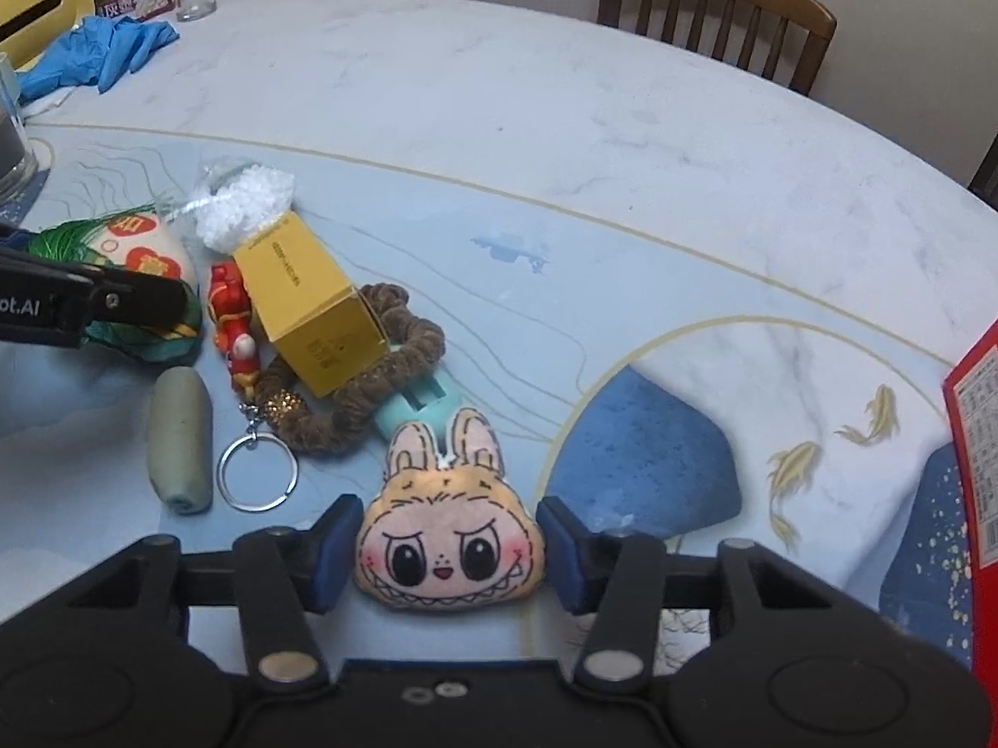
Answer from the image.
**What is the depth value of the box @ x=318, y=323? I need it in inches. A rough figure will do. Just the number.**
6

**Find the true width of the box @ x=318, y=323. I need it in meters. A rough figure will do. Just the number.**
0.03

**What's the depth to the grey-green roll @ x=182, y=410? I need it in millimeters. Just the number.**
174

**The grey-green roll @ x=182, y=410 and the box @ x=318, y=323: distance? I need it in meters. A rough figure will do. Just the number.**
0.06

